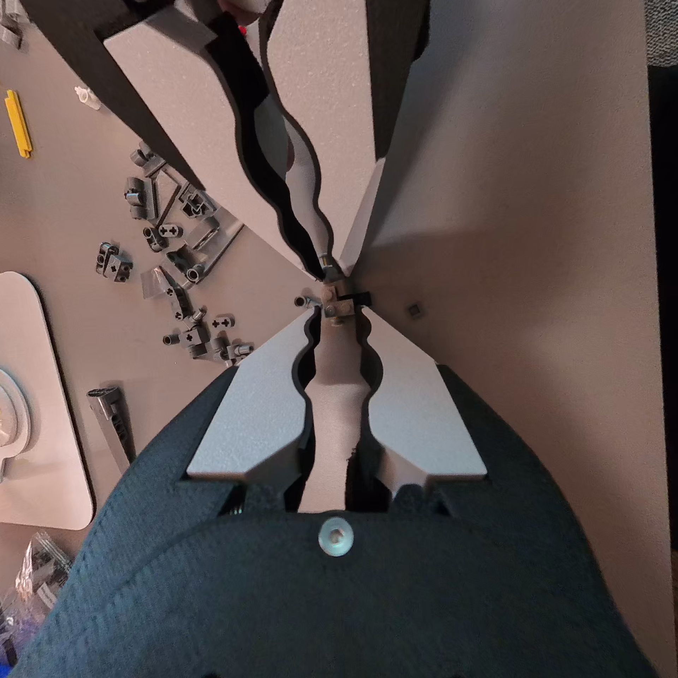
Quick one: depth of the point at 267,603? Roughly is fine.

4 centimetres.

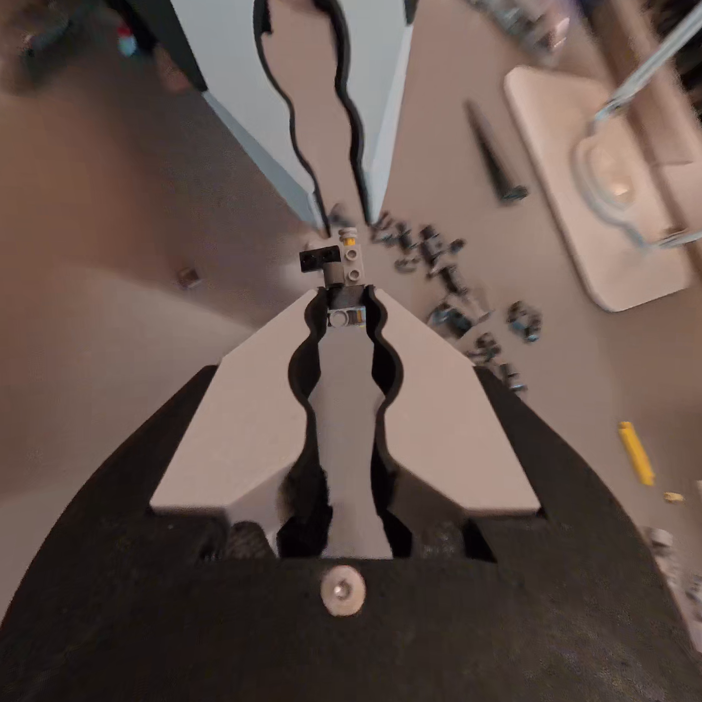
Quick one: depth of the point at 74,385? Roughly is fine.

14 centimetres.

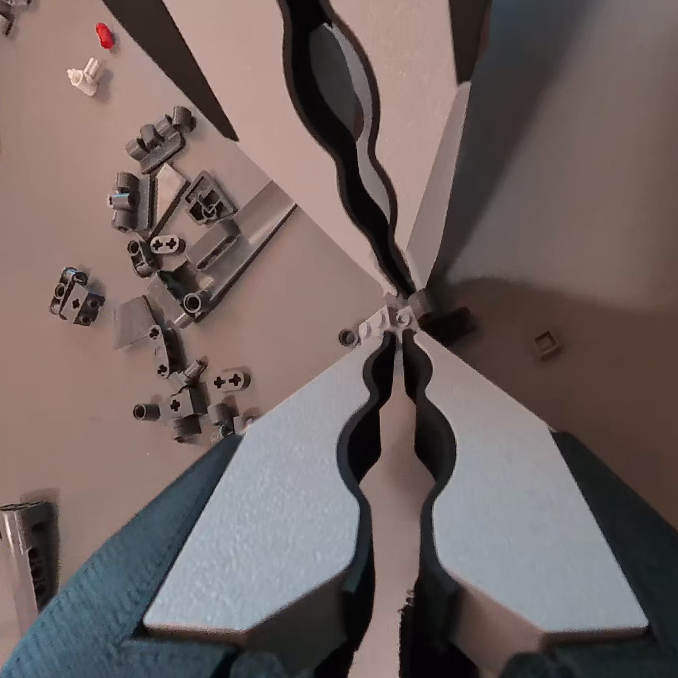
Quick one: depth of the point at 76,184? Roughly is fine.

27 centimetres.

